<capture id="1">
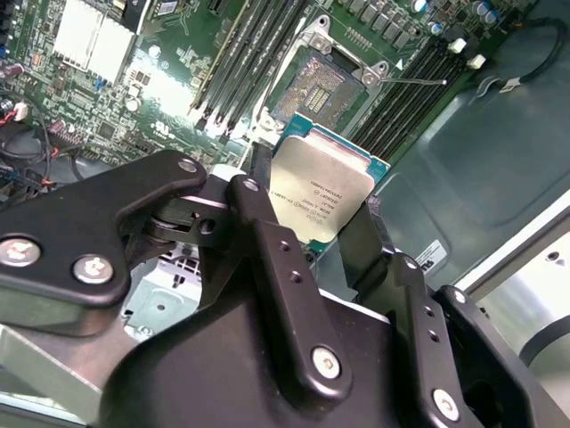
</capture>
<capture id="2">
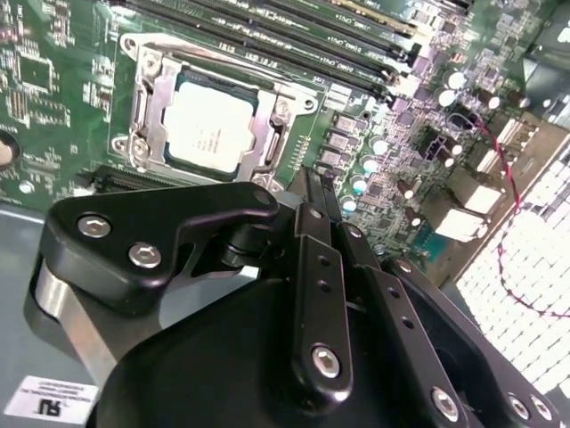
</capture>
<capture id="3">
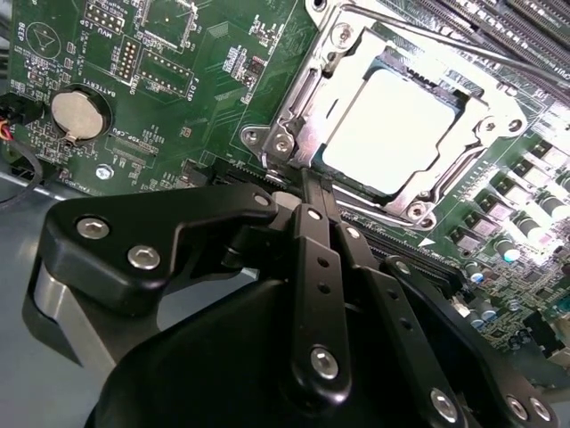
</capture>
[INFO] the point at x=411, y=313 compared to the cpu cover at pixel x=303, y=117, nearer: The point at x=411, y=313.
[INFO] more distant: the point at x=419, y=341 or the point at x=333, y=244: The point at x=333, y=244.
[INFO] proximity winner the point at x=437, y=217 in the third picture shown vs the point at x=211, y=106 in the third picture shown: The point at x=211, y=106 in the third picture shown.
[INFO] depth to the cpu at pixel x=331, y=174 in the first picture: 14.1 centimetres.
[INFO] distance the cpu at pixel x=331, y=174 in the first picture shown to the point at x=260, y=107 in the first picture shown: 15.5 centimetres.
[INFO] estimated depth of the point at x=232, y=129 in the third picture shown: 14.8 centimetres.
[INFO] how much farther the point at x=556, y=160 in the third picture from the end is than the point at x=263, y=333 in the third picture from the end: 11.1 centimetres.
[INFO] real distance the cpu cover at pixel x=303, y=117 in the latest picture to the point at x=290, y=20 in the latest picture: 3.4 centimetres.
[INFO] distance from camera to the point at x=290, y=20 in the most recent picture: 12.5 centimetres.
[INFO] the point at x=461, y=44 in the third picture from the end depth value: 24.1 centimetres.
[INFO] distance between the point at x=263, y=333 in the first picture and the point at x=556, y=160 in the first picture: 18.9 centimetres.
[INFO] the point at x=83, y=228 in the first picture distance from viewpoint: 6.7 centimetres.
